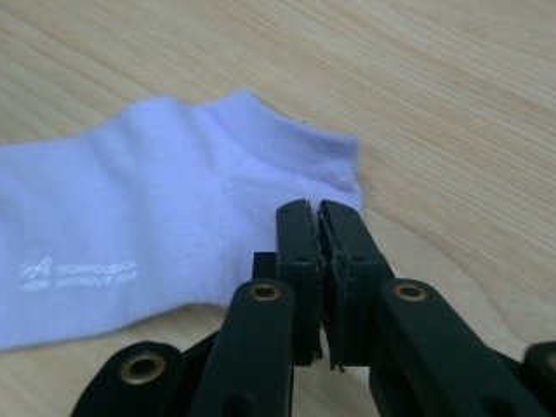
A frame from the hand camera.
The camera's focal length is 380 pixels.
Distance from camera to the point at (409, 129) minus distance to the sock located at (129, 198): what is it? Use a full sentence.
The depth offset of the point at (409, 129) relative to the sock located at (129, 198) is 3 cm.
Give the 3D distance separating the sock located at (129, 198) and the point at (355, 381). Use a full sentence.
The 3D distance between the sock located at (129, 198) and the point at (355, 381) comes to 9 cm.
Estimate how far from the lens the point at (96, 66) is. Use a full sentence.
From where the picture was taken, the point at (96, 66) is about 18 cm away.
